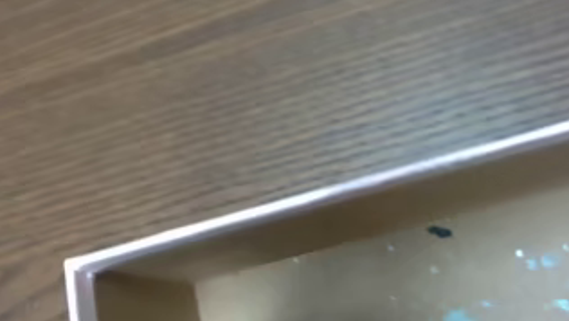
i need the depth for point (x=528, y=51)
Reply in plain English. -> The z-distance from the camera to point (x=528, y=51) is 25.1 centimetres.
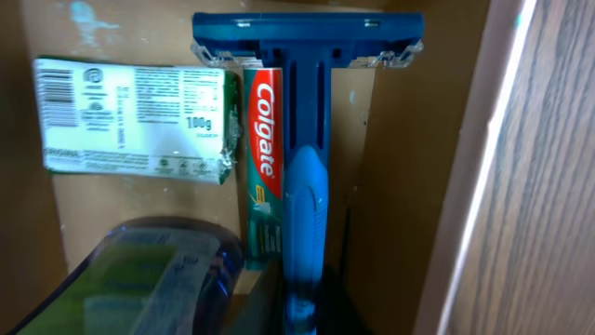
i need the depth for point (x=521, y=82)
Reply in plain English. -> The z-distance from the camera to point (x=521, y=82) is 17.4 centimetres.
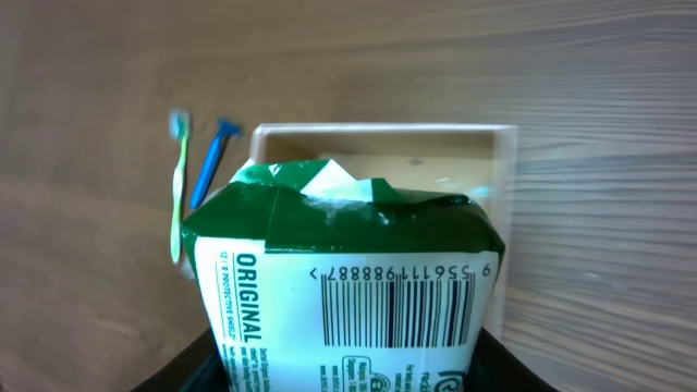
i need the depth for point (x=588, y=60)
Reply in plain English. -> The z-distance from the camera to point (x=588, y=60) is 28.1 centimetres.
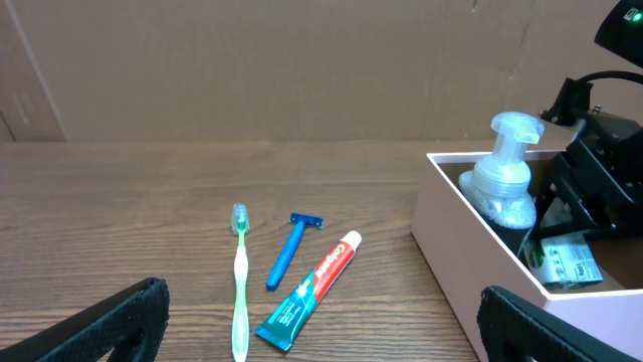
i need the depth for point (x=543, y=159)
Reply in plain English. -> The z-distance from the camera to point (x=543, y=159) is 34.2 centimetres.
